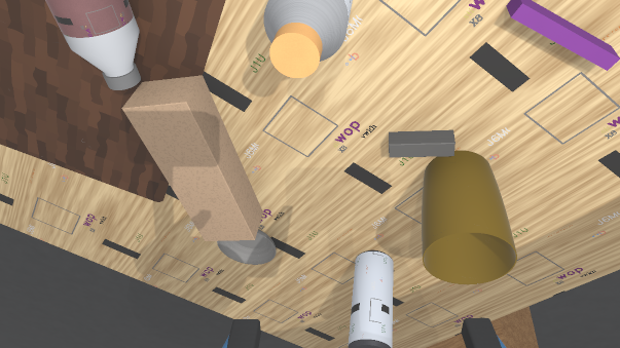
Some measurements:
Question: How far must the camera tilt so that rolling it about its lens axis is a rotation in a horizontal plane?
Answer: 46 deg.

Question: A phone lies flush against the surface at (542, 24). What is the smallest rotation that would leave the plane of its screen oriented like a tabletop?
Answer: 0 deg.

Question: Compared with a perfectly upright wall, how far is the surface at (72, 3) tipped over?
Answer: 77 deg.

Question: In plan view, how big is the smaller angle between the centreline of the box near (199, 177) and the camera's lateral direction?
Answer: 77 deg.

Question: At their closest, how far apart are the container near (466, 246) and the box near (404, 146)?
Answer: 9 mm.

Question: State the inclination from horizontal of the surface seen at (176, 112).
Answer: 0 deg.

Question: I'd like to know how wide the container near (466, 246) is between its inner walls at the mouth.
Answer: 82 mm.

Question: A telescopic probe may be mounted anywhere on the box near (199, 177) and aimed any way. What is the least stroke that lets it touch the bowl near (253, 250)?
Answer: 8 mm.

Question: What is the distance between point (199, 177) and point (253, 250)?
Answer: 193 mm.

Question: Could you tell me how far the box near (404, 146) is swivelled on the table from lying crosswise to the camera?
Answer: 9 deg.

